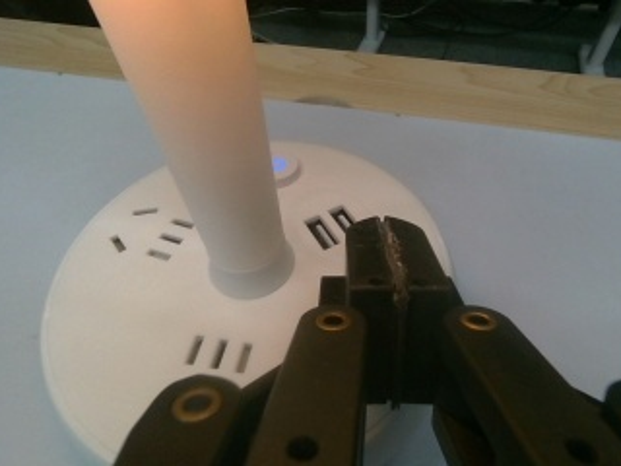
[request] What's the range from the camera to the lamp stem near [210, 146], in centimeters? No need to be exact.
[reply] 8
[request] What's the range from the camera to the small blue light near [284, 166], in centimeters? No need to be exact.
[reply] 15
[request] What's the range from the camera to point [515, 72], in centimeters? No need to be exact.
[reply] 28
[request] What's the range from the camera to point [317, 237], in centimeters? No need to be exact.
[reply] 13
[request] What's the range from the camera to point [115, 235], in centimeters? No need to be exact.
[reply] 13
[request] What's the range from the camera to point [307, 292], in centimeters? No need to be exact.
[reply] 12
